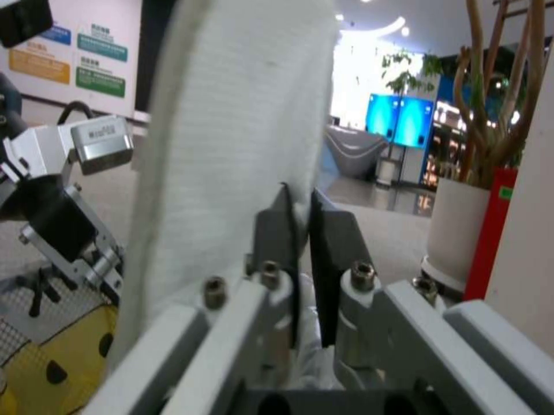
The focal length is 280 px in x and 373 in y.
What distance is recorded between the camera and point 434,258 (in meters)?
1.55

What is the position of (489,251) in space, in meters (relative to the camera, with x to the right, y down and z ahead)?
(0.972, 0.155, 1.256)

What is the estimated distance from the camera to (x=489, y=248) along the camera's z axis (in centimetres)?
125.8

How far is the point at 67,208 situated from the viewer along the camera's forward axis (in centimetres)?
20.5

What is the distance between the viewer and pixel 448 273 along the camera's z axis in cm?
147.2

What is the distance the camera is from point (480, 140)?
1.48m

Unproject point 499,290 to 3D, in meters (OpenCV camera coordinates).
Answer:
(0.875, 0.248, 1.081)

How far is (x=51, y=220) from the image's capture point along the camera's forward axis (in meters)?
0.20

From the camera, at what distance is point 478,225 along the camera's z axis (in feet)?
4.48

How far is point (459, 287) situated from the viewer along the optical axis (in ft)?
4.70

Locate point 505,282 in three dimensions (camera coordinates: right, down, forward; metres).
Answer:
(0.885, 0.222, 1.064)

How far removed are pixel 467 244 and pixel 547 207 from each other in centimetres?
46.3

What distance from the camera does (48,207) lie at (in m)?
0.20
